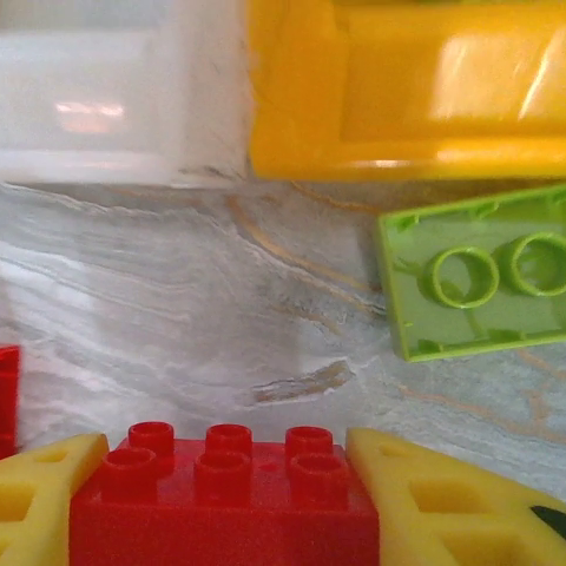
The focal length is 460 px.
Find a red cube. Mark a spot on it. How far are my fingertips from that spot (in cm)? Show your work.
Where the fingertips would meet: at (222, 457), depth ≈ 9.3 cm
Red cube: at (228, 500), depth ≈ 6.7 cm
Forward = object depth - fingertip depth = 6.7 - 9.3 = -2.6 cm
Right of the fingertips ≈ 0.1 cm
Down from the fingertips ≈ -0.3 cm
Total distance = √(forward² + right² + down²) = √((-2.6)² + 0.1² + (-0.3)²) = 2.6 cm
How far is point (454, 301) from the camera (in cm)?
9.7
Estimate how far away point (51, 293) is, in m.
0.123
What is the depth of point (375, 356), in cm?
11.0
